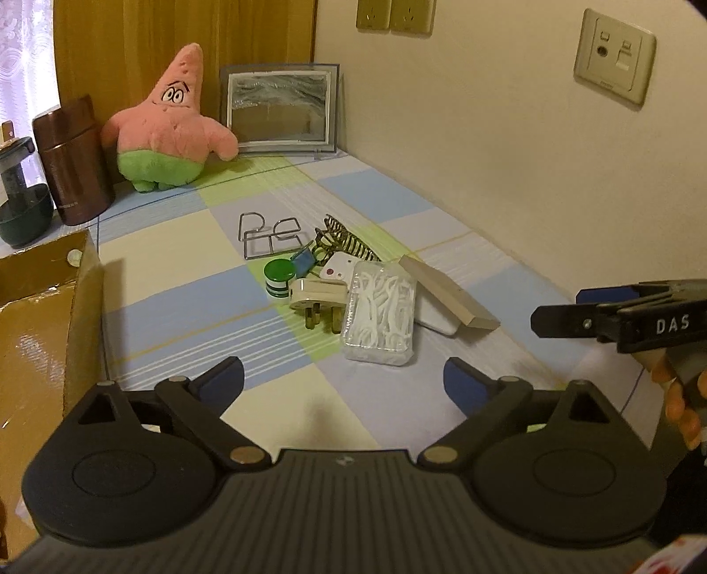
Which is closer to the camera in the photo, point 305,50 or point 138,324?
point 138,324

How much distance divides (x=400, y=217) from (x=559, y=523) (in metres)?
0.43

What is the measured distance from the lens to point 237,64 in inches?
19.64

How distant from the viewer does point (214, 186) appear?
1.577 ft

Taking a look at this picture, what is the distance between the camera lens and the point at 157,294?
306 millimetres

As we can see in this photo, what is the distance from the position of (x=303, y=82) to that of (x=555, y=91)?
0.42m

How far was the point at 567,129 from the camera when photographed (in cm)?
27.3

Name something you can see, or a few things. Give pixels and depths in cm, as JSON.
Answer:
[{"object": "floss box", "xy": [382, 322], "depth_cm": 26.1}]

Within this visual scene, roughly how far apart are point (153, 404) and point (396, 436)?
0.609ft

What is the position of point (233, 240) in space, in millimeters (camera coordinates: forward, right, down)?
(381, -134, -48)

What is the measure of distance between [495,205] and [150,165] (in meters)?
0.50

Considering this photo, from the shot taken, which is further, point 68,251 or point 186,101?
point 186,101

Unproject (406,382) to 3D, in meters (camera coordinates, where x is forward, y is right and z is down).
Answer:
(0.256, 0.050, 0.083)

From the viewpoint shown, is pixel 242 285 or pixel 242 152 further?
pixel 242 152

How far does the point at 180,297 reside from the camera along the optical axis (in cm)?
30.6

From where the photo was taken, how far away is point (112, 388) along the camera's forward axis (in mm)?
77

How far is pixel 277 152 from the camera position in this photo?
1.877ft

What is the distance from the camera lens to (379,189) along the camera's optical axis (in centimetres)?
50.2
